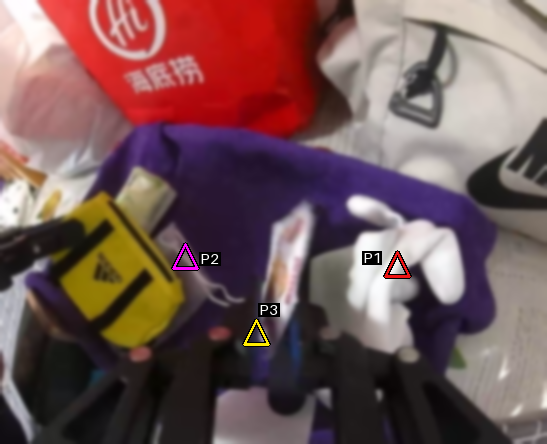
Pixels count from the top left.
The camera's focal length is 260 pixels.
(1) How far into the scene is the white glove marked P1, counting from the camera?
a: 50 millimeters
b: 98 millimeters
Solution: b
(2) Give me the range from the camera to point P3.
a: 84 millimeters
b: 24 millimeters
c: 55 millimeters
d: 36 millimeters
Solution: a
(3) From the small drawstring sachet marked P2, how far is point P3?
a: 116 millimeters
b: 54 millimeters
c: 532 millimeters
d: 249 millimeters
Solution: a
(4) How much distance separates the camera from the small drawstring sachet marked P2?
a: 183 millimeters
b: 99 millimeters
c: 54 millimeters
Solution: a
